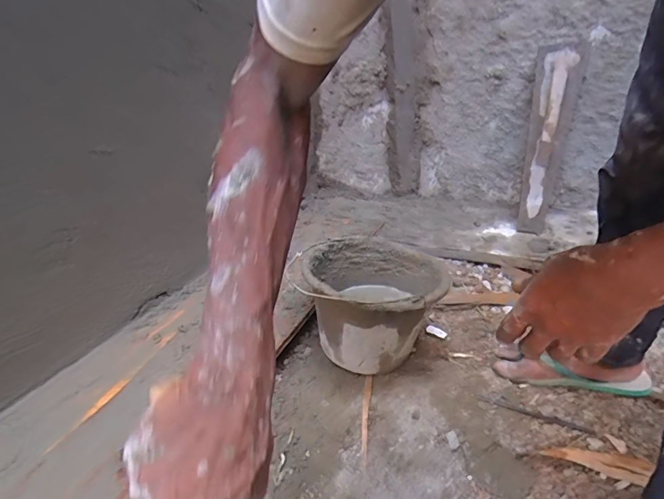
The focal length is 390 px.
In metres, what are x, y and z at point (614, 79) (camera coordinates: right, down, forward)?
(0.780, -0.469, 1.065)

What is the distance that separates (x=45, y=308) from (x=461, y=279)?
0.96 m

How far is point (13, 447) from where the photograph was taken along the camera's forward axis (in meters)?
0.58

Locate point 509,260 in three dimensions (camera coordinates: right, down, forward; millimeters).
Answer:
(500, 30, 1088)

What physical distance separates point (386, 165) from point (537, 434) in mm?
1058

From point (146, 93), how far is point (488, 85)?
3.240 feet

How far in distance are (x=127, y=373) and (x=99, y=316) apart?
0.15 m

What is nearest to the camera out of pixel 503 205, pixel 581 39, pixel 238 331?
pixel 238 331

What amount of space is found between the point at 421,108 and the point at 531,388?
950mm

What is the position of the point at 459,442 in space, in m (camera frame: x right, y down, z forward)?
(0.219, 0.332, 0.664)

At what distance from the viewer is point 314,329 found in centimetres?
90.2

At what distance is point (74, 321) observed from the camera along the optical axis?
75.5cm

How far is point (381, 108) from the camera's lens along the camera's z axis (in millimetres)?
1400

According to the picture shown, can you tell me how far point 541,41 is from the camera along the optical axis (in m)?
1.10

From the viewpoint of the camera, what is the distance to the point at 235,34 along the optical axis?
1057 mm

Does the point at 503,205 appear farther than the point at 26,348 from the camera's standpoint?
Yes

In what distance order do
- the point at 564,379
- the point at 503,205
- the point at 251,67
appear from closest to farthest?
1. the point at 251,67
2. the point at 564,379
3. the point at 503,205

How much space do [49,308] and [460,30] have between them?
1.29m

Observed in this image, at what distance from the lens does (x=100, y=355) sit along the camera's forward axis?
0.77m

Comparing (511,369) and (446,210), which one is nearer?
(511,369)

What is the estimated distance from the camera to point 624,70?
105.4 centimetres

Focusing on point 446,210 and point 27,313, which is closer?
point 27,313

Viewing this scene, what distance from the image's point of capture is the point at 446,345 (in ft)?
2.88
